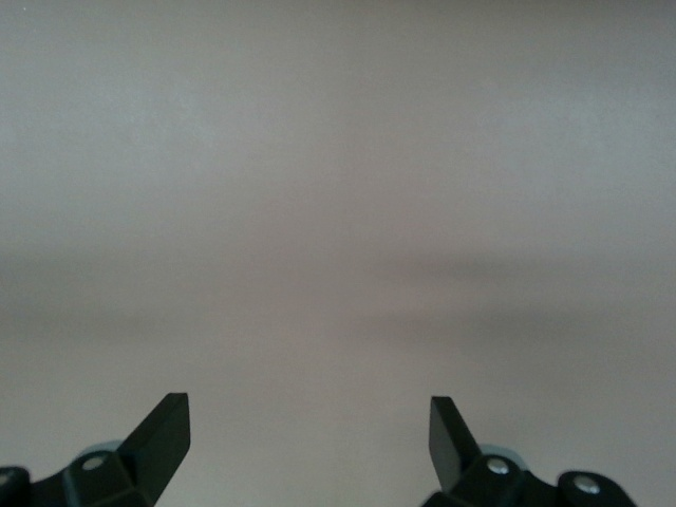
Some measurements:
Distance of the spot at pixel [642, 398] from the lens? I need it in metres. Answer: 0.569 m.
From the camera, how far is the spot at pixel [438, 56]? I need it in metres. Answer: 0.480 m.
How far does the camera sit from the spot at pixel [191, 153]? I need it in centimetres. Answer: 49.9 cm.
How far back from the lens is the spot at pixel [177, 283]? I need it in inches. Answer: 20.9 in.
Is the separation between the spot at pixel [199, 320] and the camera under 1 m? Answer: Yes.
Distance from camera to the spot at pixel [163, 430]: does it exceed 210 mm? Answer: No.
